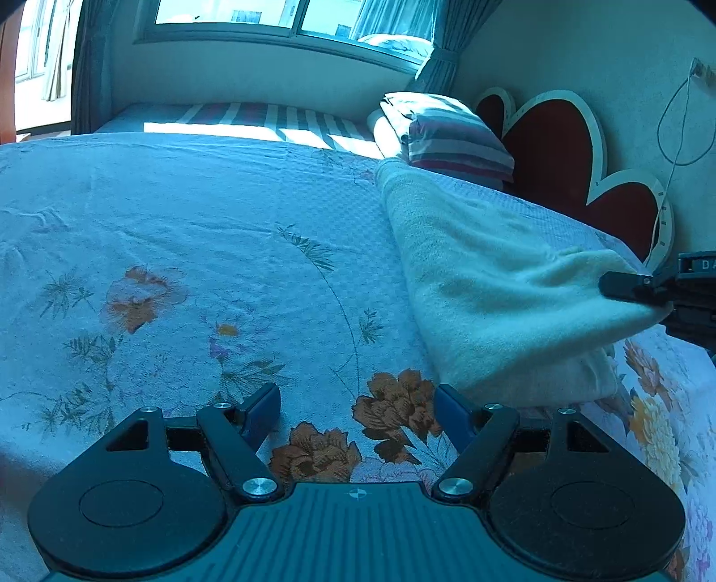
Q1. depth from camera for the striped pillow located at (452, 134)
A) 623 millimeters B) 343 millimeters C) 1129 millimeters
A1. C)

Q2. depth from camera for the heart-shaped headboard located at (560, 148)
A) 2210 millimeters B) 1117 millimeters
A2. B)

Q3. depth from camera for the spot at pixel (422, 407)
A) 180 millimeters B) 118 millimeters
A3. A)

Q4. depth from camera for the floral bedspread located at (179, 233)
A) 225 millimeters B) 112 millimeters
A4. A)

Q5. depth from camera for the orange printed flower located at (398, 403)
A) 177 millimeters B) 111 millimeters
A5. A)

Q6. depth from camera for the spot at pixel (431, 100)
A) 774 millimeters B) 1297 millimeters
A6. B)

